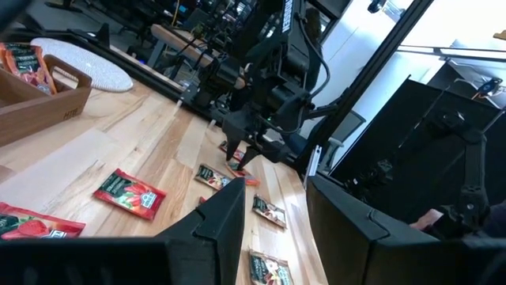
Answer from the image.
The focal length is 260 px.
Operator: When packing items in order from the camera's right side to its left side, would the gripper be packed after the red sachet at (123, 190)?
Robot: no
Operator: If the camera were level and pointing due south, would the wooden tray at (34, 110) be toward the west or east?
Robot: east
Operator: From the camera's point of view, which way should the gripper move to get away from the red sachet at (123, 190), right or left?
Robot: right
